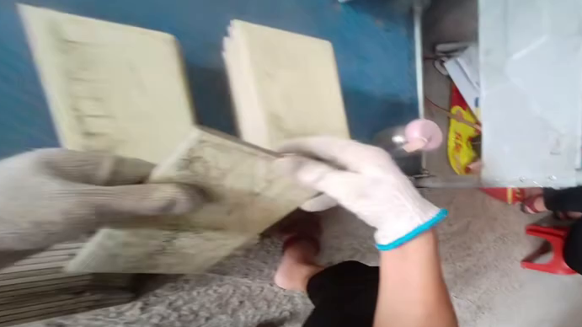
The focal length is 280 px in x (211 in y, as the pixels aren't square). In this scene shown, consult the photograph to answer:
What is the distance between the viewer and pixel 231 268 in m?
0.65

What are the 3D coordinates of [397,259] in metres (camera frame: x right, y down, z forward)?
(0.082, 0.104, 0.214)

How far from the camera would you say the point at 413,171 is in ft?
1.84

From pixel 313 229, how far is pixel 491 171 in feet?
1.42

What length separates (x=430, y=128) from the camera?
0.42 metres

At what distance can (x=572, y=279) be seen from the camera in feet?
3.20

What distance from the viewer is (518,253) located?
857 millimetres

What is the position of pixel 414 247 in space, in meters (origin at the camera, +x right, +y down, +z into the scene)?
(0.095, 0.088, 0.206)

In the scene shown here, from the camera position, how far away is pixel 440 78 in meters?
0.82

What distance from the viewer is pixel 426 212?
0.644ft

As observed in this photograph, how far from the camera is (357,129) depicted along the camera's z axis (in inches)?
21.61

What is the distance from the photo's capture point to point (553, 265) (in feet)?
2.47

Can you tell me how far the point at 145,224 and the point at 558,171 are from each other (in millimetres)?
437

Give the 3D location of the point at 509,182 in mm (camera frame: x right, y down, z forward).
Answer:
(293, 25, 324)

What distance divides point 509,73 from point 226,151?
38.0 centimetres
